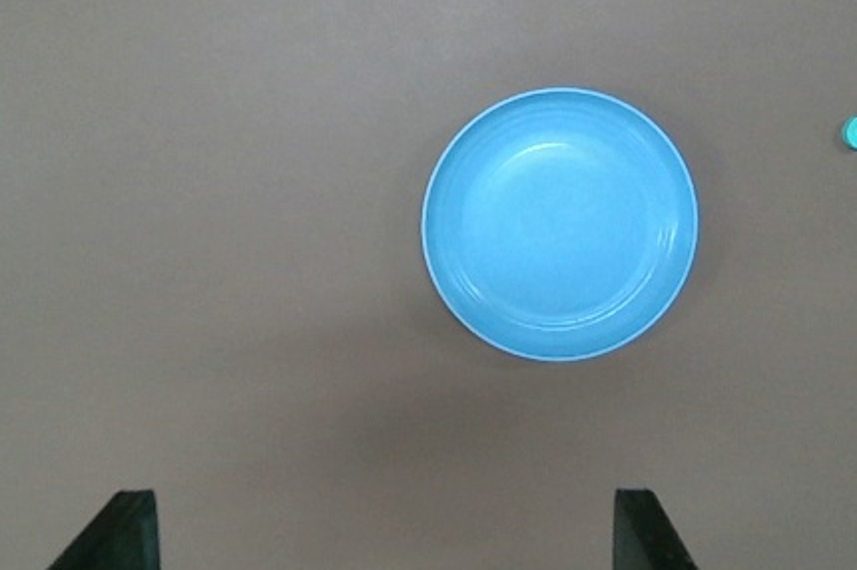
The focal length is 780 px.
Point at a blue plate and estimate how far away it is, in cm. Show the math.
Pixel: (561, 196)
Edge pixels: (423, 224), (696, 224)
Span in the image = 696 − 423 = 273 px
True span ≈ 19.6 cm
Distance from the camera = focal length × true span ÷ span in the image = 780 × 19.6 ÷ 273 = 56.0 cm
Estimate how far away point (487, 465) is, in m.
0.596
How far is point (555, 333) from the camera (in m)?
0.571
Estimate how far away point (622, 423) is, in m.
0.591
